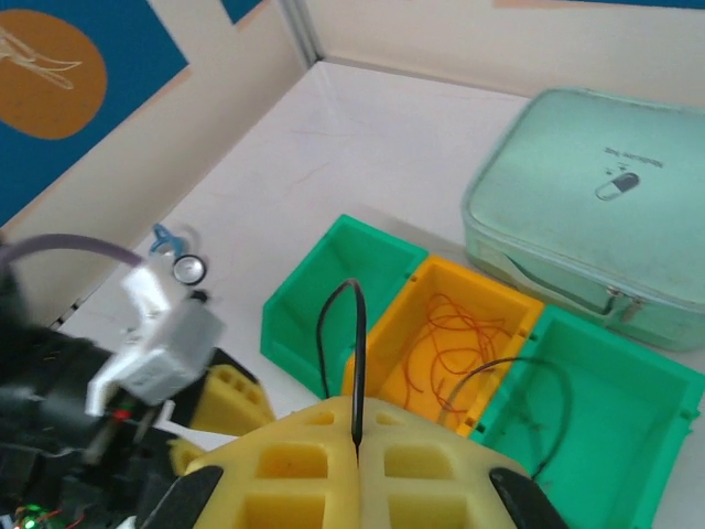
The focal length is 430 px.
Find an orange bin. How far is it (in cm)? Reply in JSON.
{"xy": [454, 320], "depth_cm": 47.0}
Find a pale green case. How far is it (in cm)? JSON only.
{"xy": [584, 208], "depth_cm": 40.5}
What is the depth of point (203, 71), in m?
0.747
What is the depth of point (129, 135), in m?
0.695
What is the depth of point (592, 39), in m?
0.530
